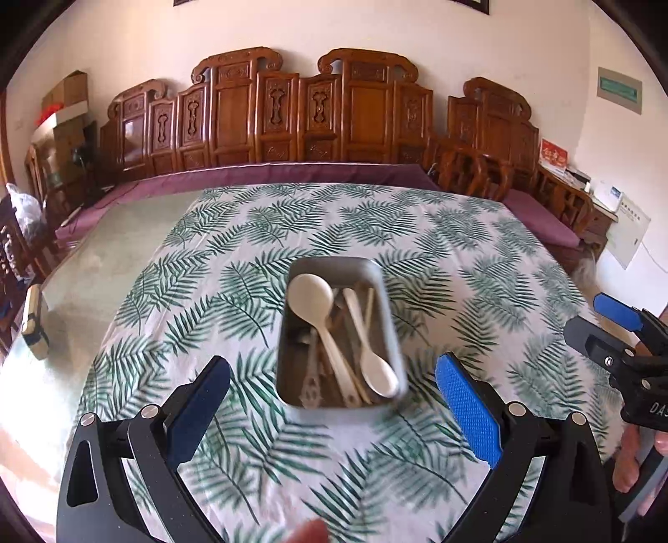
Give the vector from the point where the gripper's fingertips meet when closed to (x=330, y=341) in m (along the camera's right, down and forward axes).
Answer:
(-0.003, 0.027, 0.142)

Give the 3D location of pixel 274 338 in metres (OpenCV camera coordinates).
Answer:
(-0.074, 0.068, 0.312)

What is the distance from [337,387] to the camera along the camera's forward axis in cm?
24.4

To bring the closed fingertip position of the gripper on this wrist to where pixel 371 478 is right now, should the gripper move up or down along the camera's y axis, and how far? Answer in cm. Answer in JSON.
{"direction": "down", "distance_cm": 15.2}

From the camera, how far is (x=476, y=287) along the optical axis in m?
0.397

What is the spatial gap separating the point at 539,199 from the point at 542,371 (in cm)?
147.4

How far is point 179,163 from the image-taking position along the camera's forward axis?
1.156 meters

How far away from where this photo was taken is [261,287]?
377 mm

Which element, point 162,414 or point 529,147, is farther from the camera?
point 529,147

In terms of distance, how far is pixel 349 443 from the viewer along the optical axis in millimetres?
222

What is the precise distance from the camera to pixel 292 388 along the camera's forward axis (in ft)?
0.813

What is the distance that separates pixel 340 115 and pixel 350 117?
0.052 meters

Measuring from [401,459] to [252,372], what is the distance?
0.624ft

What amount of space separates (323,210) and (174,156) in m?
1.194

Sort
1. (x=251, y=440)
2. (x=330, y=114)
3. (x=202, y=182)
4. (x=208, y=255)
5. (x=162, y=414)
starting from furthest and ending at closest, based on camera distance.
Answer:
(x=330, y=114) → (x=202, y=182) → (x=208, y=255) → (x=251, y=440) → (x=162, y=414)

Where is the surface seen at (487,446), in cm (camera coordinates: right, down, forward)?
(5.1, 5.4, 6.2)

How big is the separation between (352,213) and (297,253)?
18.7 centimetres

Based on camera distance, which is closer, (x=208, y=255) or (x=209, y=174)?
(x=208, y=255)

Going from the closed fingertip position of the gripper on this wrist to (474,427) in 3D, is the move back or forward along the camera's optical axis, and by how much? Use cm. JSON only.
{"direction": "back", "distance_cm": 5.8}

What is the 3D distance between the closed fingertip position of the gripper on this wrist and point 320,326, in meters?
0.165

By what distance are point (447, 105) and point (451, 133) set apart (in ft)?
0.558

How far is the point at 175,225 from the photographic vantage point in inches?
20.06

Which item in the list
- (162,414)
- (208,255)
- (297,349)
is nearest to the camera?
(162,414)

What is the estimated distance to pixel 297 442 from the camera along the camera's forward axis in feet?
0.719

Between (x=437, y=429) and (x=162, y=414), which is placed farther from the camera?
(x=437, y=429)

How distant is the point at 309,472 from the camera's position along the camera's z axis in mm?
197

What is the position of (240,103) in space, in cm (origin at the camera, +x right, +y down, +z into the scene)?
(-48.3, -94.0, 102.7)
